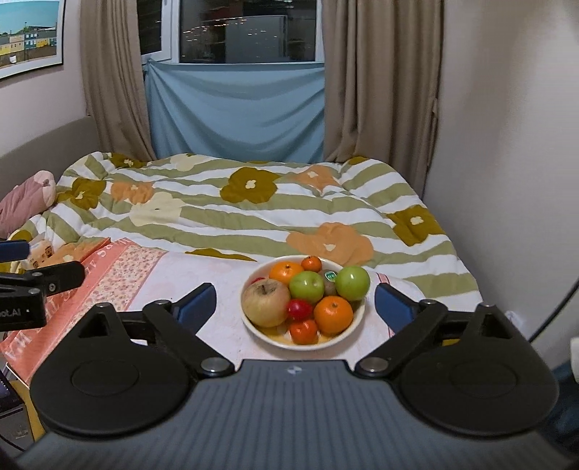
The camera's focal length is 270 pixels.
what is distance of the point at (230,277) to the camera
Options: 49.2 centimeters | 101.2 centimeters
49.2 centimeters
Please report the distance between the lens and the point at (114,223).
Options: 191.0 centimeters | 95.4 centimeters
95.4 centimeters
Which is at less depth: the point at (134,271) or the point at (65,187)?
Options: the point at (134,271) | the point at (65,187)
the point at (134,271)
How far is the point at (336,211) from where the picture was taken?
Options: 100.0 centimeters | 264.1 centimeters | 61.5 centimeters | 162.5 centimeters
100.0 centimeters
